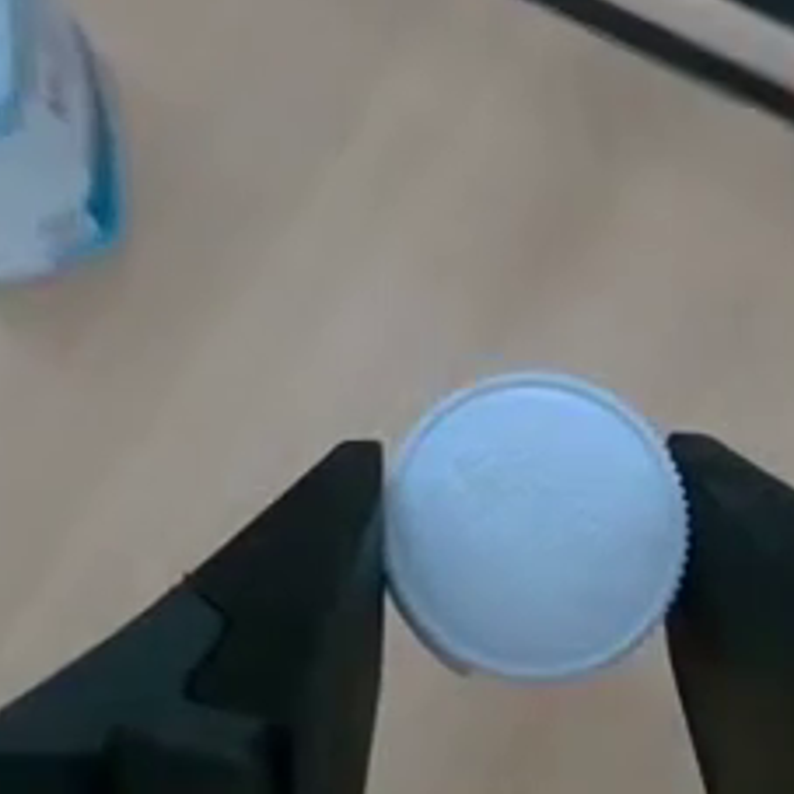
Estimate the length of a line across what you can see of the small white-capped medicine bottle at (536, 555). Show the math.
Physical size ≈ 2.5 cm
Edge pixels: (536, 376), (536, 680)
Apparent size = 680 - 376 = 304 px
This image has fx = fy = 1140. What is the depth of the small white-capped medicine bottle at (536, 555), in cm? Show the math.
Distance from the camera = focal length * physical size / apparent size = 1140 * 2.5 / 304 = 9.4 cm
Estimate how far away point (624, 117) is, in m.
0.22
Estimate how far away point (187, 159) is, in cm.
22.1
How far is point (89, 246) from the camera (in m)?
0.21
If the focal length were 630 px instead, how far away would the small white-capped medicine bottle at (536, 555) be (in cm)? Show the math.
Distance from the camera = focal length * physical size / apparent size = 630 * 2.5 / 304 = 5.2 cm
